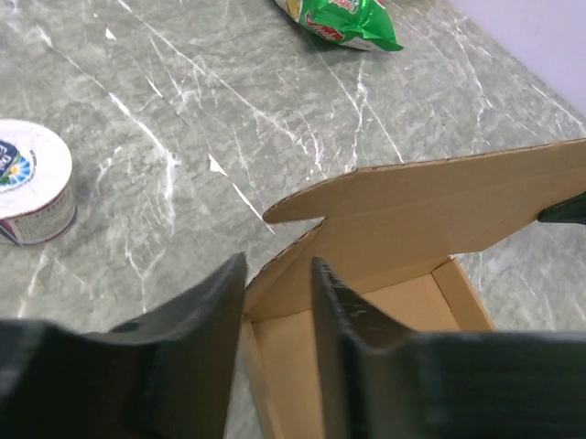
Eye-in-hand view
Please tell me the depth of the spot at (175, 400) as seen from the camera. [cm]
6.5
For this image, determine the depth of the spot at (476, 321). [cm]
31.1
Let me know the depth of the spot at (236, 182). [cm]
33.2
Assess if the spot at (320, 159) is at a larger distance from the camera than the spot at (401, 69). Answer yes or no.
No
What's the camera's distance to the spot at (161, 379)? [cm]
5.8
